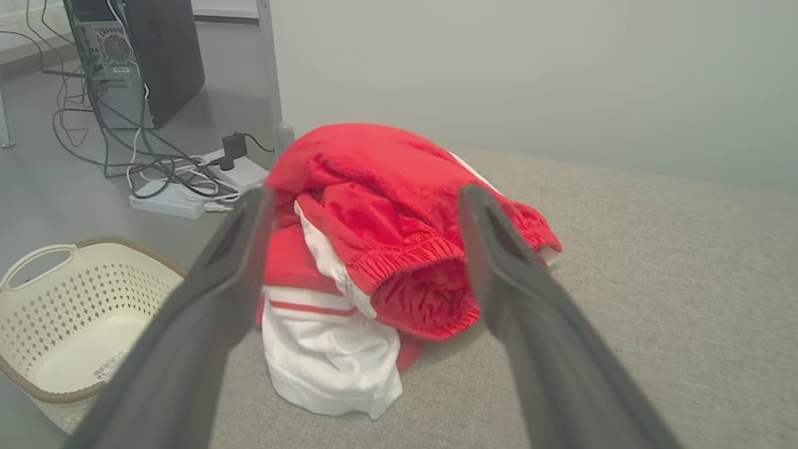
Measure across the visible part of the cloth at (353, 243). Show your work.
Actual size ~ 15.7 cm
Endpoints: (278, 162), (442, 339)
Size in pixels = sqrt((442 - 278)**2 + (339 - 162)**2) = 241 px
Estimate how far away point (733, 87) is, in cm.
65.2
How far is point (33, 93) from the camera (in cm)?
191.1
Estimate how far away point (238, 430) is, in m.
0.252
